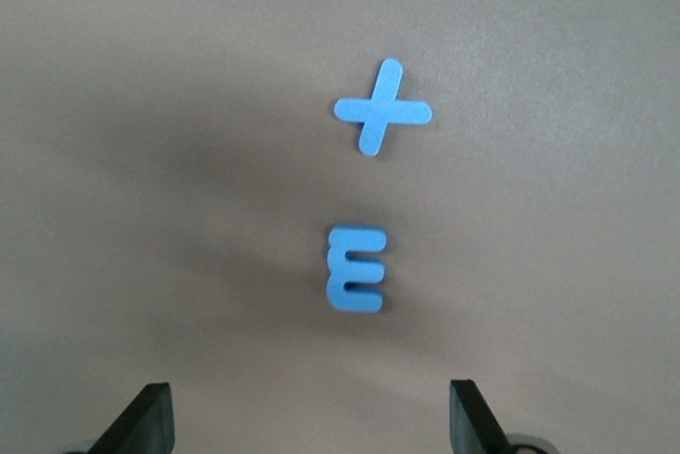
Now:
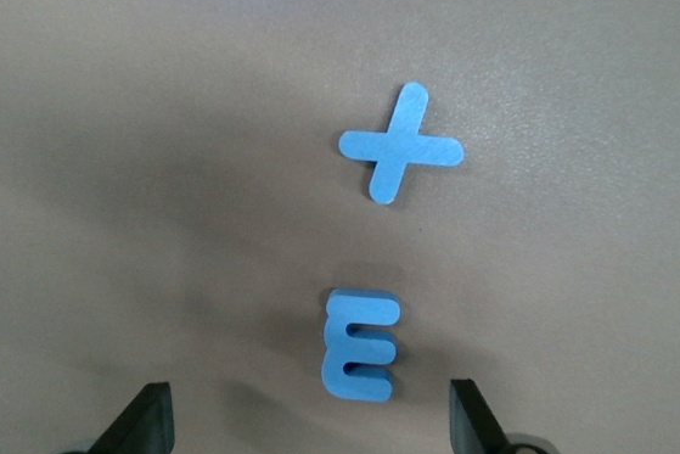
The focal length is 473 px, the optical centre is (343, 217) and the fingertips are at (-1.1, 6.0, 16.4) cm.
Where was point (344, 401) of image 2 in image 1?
[345, 313]
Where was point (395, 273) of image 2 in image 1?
[382, 211]
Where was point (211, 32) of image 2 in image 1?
[231, 24]
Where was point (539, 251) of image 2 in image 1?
[496, 190]
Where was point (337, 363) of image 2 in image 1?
[338, 283]
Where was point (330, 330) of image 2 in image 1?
[332, 257]
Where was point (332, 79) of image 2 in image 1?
[328, 58]
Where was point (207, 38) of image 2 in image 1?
[228, 29]
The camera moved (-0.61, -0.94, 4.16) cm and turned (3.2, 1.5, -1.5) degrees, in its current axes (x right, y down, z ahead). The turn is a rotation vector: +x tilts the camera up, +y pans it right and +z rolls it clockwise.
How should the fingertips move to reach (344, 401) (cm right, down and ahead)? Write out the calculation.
Same point in image 1: (345, 313)
Lens distortion: small
With the camera's turn undone = (345, 313) rotated by (-3.2, -1.5, 1.5) degrees = (330, 341)
Parallax in y = 341 - 401 = -60 px
Pixels from centre = 341 - 217 = 124 px
Depth = (focal length × move down - pixels from centre × move ahead) / parallax = (473 × (-0.94) - 124 × 4.16) / (-60) = (-444.62 - 515.84) / (-60) = -960.46 / (-60) = 16.0 cm
Right of the camera = (x - centre x) × depth / focal length = (344 - 343) × 16.0 / 473 = 0.0 cm
Down from the camera = (y - centre y) × depth / focal length = (401 - 217) × 16.0 / 473 = 6.2 cm
From the fingertips = (right, down, depth) - fingertips = (0.0, 6.2, 16.0) - (-1.1, 6.0, 16.4) = (1.1, 0.2, -0.4) cm
Would closing now pinch that exact spot? yes
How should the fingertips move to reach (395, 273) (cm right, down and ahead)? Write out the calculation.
Same point in image 1: (382, 211)
Lens distortion: small
With the camera's turn undone = (382, 211) rotated by (-3.2, -1.5, 1.5) degrees = (369, 238)
Parallax in y = 238 - 273 = -35 px
Pixels from centre = 238 - 217 = 21 px
Depth = (focal length × move down - pixels from centre × move ahead) / parallax = (473 × (-0.94) - 21 × 4.16) / (-35) = (-444.62 - 87.36) / (-35) = -531.98 / (-35) = 15.2 cm
Right of the camera = (x - centre x) × depth / focal length = (395 - 343) × 15.2 / 473 = 1.7 cm
Down from the camera = (y - centre y) × depth / focal length = (273 - 217) × 15.2 / 473 = 1.8 cm
From the fingertips = (right, down, depth) - fingertips = (1.7, 1.8, 15.2) - (-1.1, 6.0, 16.4) = (2.8, -4.2, -1.2) cm
Would closing now pinch that exact spot? no
